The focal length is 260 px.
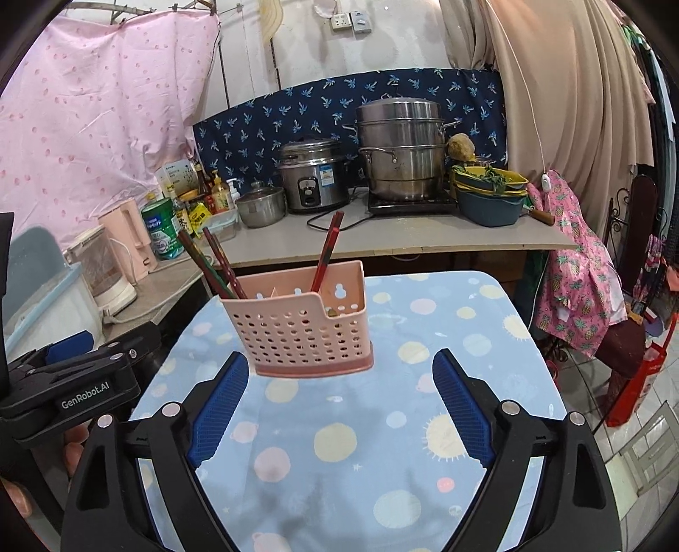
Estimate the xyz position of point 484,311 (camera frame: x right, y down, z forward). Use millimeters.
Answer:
(256, 47, 421)

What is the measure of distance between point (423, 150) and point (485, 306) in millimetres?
491

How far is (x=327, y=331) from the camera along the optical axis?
1.073 ft

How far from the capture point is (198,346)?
46.2 cm

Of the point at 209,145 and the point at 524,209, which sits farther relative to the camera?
the point at 209,145

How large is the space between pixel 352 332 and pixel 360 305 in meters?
0.038

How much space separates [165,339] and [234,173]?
89.4cm

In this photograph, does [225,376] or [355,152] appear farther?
[355,152]

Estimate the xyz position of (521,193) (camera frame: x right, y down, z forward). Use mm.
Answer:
(504, -257, 575)

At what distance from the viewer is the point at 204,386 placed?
0.082 meters

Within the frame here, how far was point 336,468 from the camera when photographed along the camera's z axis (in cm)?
24.7

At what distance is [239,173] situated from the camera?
3.790 ft

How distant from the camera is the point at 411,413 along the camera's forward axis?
29.2 centimetres

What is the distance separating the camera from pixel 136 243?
0.602 m

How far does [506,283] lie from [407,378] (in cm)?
63.9

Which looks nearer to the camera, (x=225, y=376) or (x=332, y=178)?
(x=225, y=376)

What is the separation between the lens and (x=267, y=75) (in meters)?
0.920
